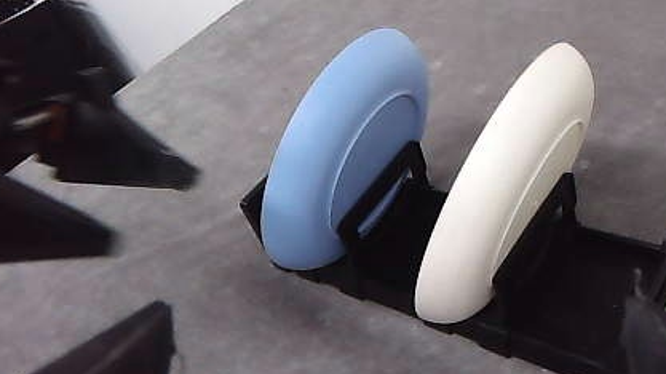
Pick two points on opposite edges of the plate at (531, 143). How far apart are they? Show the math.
True span ≈ 18.4 cm
Edge pixels: (424, 319), (582, 56)
Span in pixels = sqrt((582 - 424)^2 + (319 - 56)^2) = 307 px
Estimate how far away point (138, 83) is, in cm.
99.0
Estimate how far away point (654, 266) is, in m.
0.51
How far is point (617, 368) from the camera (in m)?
0.44
